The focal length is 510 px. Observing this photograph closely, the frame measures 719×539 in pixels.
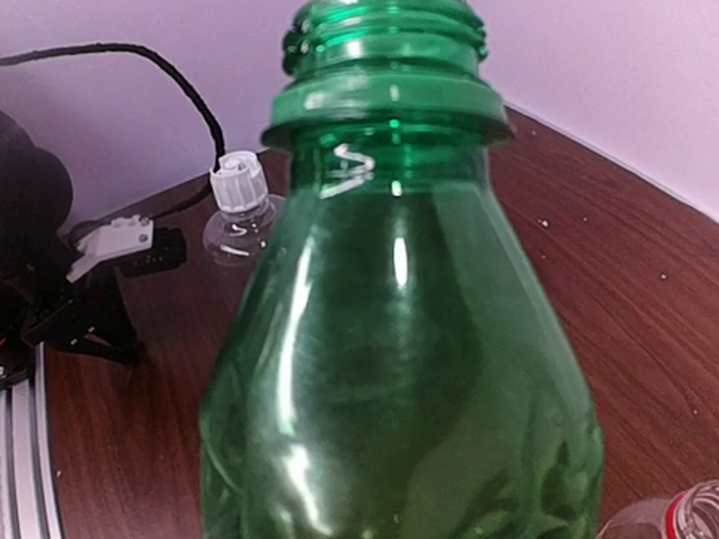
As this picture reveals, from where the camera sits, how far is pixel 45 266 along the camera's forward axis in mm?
323

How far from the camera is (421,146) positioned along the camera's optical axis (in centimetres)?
5.8

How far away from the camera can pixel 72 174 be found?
0.63m

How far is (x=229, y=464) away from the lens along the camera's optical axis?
5.8 centimetres

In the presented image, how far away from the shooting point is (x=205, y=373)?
41.3 cm

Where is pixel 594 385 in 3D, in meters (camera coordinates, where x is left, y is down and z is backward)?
(-0.181, 0.090, -0.353)

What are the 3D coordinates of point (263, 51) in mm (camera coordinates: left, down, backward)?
(140, -315, -675)

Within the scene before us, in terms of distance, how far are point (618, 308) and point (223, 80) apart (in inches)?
23.04

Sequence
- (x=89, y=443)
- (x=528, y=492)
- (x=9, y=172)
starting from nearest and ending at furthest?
(x=528, y=492), (x=9, y=172), (x=89, y=443)

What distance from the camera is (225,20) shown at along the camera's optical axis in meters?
0.62

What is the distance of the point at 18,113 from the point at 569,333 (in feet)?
2.29

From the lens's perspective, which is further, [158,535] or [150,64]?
[150,64]

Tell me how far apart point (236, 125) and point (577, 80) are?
49.3 cm

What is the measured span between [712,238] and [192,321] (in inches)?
21.68

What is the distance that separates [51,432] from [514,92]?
2.512 feet

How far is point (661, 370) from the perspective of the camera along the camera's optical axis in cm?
35.0

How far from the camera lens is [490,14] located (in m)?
0.71

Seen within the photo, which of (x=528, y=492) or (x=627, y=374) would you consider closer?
(x=528, y=492)

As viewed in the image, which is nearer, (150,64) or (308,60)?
(308,60)

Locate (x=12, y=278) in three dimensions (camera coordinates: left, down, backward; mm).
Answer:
(256, 7, -312)

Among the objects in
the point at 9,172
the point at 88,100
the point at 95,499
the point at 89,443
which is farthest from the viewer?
the point at 88,100

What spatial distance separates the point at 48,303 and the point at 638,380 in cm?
46.1

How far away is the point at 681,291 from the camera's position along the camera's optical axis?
1.341 ft
